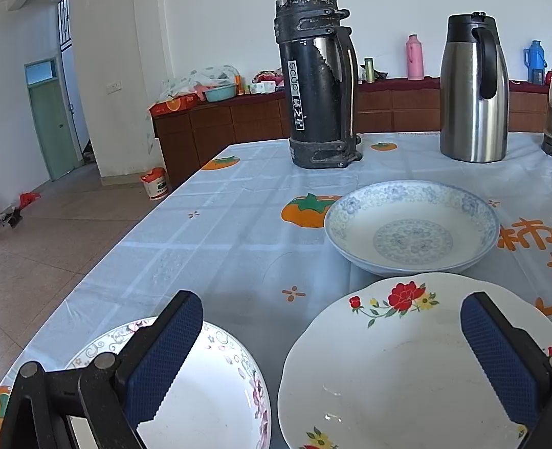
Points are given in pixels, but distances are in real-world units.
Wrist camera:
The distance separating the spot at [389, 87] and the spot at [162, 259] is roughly 79.8 inches.
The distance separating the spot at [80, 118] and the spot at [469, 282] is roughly 251.7 inches.
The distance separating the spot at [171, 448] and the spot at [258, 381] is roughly 3.2 inches.
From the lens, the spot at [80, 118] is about 191.6 inches away.
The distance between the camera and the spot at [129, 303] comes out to 11.8 inches.
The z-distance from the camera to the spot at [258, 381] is 6.6 inches.
